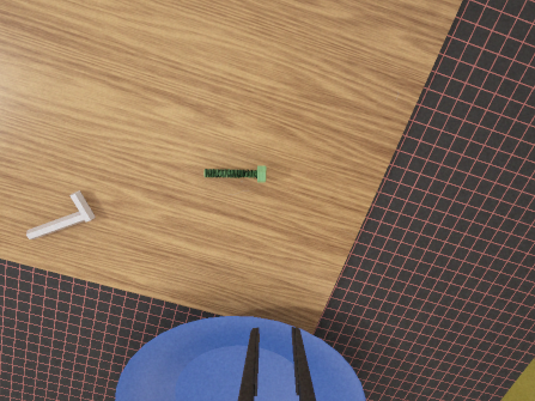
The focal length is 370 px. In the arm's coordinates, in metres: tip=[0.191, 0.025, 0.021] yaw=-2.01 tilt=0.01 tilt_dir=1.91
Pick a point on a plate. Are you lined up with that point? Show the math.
Plate: pixel (201, 393)
Where the gripper would land: (274, 206)
Offset right in the image: about -0.063 m
Offset up in the image: about -0.162 m
Image right, in the arm's axes = (cos(yaw), sin(yaw)) = (cos(-2.01), sin(-2.01)) = (-0.425, -0.905)
Image up, in the arm's axes = (-sin(yaw), cos(yaw)) = (0.905, -0.425)
Move = offset right * image right + offset up * image up = -0.063 * (-0.425, -0.905) + (-0.162) * (0.905, -0.425) = (-0.120, 0.126) m
Goal = tip + move = (0.191, 0.025) + (-0.120, 0.126) = (0.071, 0.151) m
Distance to move = sqrt((-0.120)^2 + 0.126^2) = 0.174 m
Lined up (within 0.02 m)? 0.174 >= 0.02, so no
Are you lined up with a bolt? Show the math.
Bolt: pixel (237, 174)
Where the gripper would land: (274, 206)
Offset right in the image: about -0.023 m
Offset up in the image: about 0.025 m
Image right, in the arm's axes = (cos(yaw), sin(yaw)) = (cos(-2.01), sin(-2.01)) = (-0.425, -0.905)
Image up, in the arm's axes = (-sin(yaw), cos(yaw)) = (0.905, -0.425)
Move = offset right * image right + offset up * image up = -0.023 * (-0.425, -0.905) + 0.025 * (0.905, -0.425) = (0.032, 0.010) m
Goal = tip + move = (0.191, 0.025) + (0.032, 0.010) = (0.223, 0.035) m
Distance to move = sqrt(0.032^2 + 0.010^2) = 0.034 m
Lined up (within 0.02 m)? 0.034 >= 0.02, so no
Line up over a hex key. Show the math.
Hex key: pixel (66, 220)
Where the gripper would land: (274, 206)
Offset right in the image: about -0.136 m
Offset up in the image: about -0.004 m
Image right, in the arm's axes = (cos(yaw), sin(yaw)) = (cos(-2.01), sin(-2.01)) = (-0.425, -0.905)
Image up, in the arm's axes = (-sin(yaw), cos(yaw)) = (0.905, -0.425)
Move = offset right * image right + offset up * image up = -0.136 * (-0.425, -0.905) + (-0.004) * (0.905, -0.425) = (0.054, 0.125) m
Goal = tip + move = (0.191, 0.025) + (0.054, 0.125) = (0.245, 0.150) m
Distance to move = sqrt(0.054^2 + 0.125^2) = 0.136 m
Lined up already (within 0.02 m)? 0.136 >= 0.02, so no
